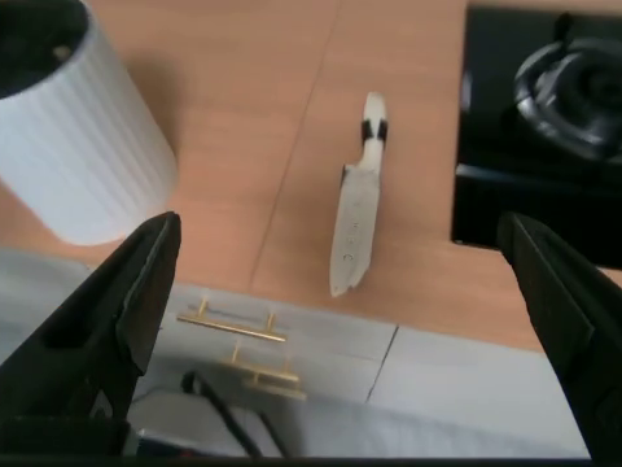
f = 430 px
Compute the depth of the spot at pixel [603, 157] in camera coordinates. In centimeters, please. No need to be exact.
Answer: 50 centimeters
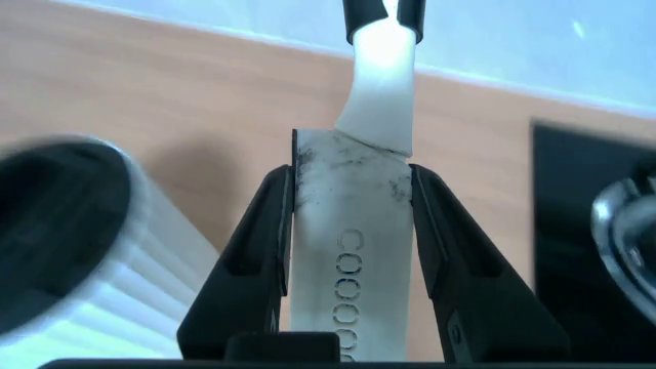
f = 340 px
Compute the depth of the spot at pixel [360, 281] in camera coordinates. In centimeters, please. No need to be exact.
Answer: 12 centimeters
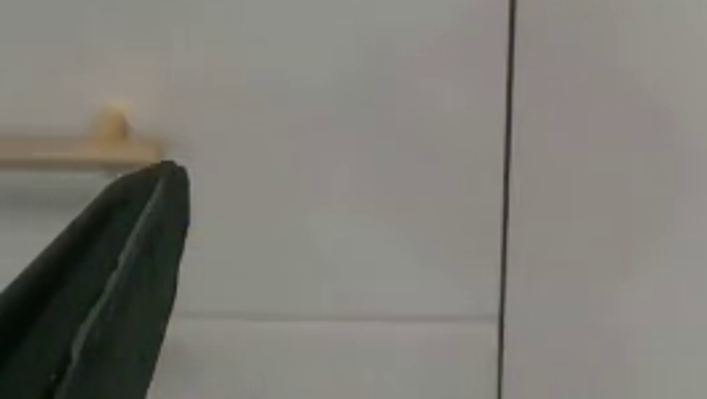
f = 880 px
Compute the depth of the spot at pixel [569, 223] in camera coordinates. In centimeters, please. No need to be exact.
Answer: 39 centimeters
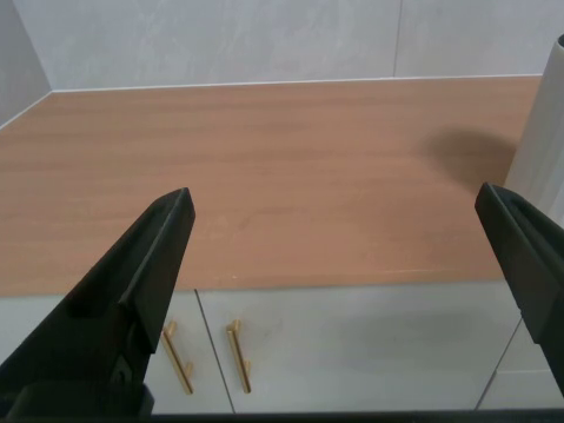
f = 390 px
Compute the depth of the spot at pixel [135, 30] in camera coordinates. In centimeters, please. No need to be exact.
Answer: 82 centimeters
